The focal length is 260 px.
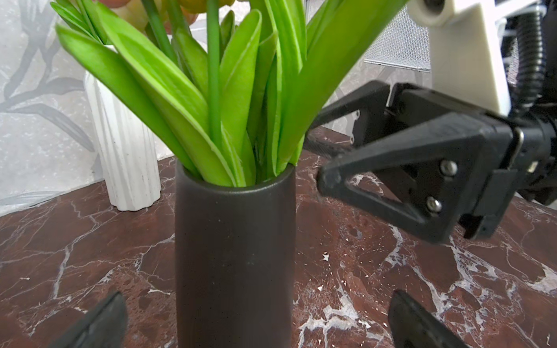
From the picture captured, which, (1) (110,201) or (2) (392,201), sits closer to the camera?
(2) (392,201)

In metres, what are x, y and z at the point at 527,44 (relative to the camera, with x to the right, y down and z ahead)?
(0.125, -0.062, 0.140)

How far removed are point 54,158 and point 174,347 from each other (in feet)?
1.315

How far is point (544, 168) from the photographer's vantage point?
15.9cm

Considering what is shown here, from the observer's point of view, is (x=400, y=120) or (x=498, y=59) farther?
(x=400, y=120)

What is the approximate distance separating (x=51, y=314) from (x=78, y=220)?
153 mm

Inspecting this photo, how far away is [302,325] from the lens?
304 millimetres

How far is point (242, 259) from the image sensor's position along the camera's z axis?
141 mm

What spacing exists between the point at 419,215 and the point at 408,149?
43 millimetres

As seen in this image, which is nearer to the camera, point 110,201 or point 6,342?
point 6,342

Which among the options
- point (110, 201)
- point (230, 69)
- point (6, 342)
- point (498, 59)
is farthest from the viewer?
point (110, 201)

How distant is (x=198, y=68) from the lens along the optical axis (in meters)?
0.112

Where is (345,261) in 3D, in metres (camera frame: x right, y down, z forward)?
(0.091, 0.112, 0.384)

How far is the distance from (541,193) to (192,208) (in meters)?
0.209

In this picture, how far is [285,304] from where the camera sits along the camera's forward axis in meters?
0.177

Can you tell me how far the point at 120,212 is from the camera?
1.381ft

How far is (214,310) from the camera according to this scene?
0.507 ft

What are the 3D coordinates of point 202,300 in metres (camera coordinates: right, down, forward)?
(-0.044, 0.068, 0.154)

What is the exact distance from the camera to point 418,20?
6.03 inches

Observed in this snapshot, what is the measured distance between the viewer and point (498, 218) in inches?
6.11

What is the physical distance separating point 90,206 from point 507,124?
52.3cm

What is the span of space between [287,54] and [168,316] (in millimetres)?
294

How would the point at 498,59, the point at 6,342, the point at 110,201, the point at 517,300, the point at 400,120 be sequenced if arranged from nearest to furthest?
the point at 498,59 → the point at 400,120 → the point at 6,342 → the point at 517,300 → the point at 110,201
